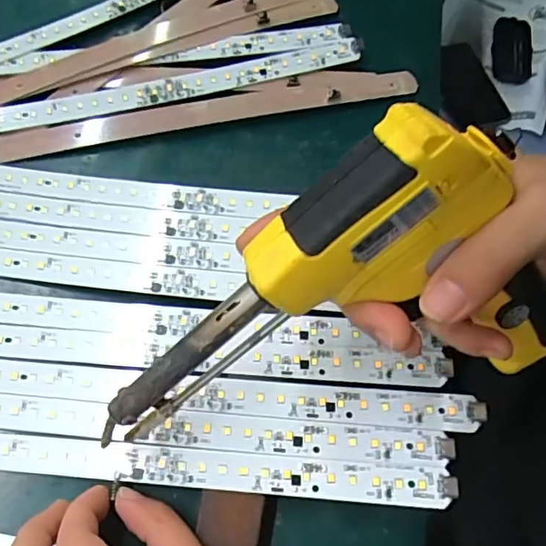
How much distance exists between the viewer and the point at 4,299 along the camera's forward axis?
0.966 ft

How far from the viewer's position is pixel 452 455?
0.26 m

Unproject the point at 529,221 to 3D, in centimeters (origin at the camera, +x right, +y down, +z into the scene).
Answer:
(8.6, -1.8, 19.6)

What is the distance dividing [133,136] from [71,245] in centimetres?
8.5

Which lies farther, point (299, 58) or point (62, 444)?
point (299, 58)

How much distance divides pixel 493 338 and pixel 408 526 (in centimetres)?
11.3

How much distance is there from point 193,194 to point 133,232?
42 millimetres

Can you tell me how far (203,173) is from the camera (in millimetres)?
345

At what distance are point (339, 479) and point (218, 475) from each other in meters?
0.06

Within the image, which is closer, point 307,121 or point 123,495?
point 123,495

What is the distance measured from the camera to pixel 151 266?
1.002 ft

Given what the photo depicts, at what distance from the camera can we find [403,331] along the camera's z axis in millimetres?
210

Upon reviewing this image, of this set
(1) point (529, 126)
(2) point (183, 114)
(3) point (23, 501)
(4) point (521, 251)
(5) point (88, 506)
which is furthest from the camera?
(1) point (529, 126)

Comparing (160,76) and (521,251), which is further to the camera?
(160,76)

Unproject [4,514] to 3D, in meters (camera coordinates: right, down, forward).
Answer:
(-0.131, 0.118, 0.256)

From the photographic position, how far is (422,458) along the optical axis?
0.26m

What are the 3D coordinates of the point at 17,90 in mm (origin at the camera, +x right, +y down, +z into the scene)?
(-170, -122, 348)

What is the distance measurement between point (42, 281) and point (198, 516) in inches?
6.00

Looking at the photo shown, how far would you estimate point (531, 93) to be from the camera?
0.86 metres

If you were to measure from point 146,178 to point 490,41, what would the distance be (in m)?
0.76

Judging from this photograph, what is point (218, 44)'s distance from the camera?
37.6 cm

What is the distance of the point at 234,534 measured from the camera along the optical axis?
25.5 cm

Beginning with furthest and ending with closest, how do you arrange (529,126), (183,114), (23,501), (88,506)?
(529,126)
(183,114)
(23,501)
(88,506)
